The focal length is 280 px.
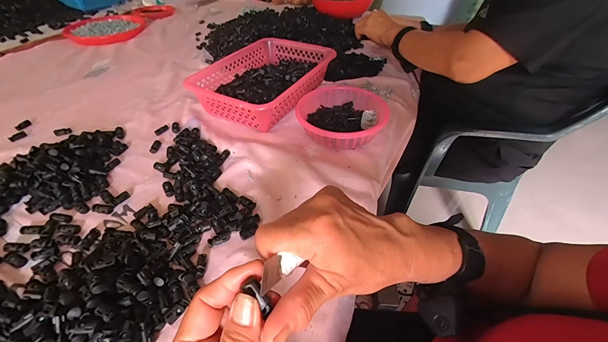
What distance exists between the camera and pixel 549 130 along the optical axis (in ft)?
1.707

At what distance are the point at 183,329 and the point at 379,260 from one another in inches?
5.45

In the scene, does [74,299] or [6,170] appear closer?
[74,299]

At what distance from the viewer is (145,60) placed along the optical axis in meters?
0.787

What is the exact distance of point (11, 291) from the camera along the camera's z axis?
0.316 meters

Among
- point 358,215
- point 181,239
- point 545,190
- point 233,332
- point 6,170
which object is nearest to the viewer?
point 233,332

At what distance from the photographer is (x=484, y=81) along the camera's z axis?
0.549m

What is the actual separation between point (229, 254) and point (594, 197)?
1.324m

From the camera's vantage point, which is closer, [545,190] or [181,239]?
[181,239]

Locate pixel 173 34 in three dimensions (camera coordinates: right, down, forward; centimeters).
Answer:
(-43.7, -45.5, 92.3)

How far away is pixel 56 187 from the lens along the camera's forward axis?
0.419 m

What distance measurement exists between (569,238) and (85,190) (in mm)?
1355

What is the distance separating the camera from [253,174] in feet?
1.509

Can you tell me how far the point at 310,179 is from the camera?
444 mm

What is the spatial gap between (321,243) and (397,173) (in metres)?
0.599

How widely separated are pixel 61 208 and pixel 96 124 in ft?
0.744

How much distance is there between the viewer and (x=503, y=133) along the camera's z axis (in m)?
0.543

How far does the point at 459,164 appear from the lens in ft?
2.087

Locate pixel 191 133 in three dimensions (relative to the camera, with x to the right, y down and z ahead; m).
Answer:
(-0.209, -0.070, 0.513)

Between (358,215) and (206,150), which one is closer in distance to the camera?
(358,215)

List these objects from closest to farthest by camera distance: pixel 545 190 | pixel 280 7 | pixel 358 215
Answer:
pixel 358 215 < pixel 545 190 < pixel 280 7

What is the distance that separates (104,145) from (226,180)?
0.252 m

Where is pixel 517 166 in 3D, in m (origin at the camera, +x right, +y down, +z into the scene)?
(0.469, -0.009, 0.607)
